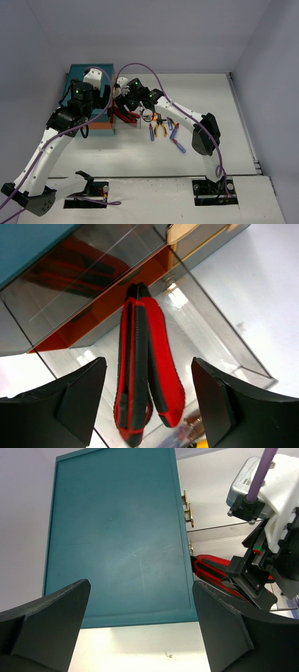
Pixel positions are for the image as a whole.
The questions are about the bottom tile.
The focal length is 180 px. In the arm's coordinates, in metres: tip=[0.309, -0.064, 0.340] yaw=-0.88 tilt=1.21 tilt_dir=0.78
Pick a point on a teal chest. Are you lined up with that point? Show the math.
Teal chest: at (117, 541)
Going straight down, the gripper lands at: (159, 598)
Error right in the picture ≈ -0.064 m
Error up in the picture ≈ 0.088 m
Picture right, in the arm's axes = (cos(yaw), sin(yaw)) = (cos(-0.88), sin(-0.88)) = (0.637, -0.771)
Picture up, in the arm's axes = (-sin(yaw), cos(yaw)) = (0.771, 0.637)
Move = error right × picture right + error up × picture up = -0.064 × (0.637, -0.771) + 0.088 × (0.771, 0.637) = (0.027, 0.105) m
Target = tip + move = (0.309, -0.064) + (0.027, 0.105) = (0.336, 0.041) m
Distance to move = √(0.027² + 0.105²) = 0.108 m
Lined up (within 0.02 m)? 0.108 ≥ 0.02, so no
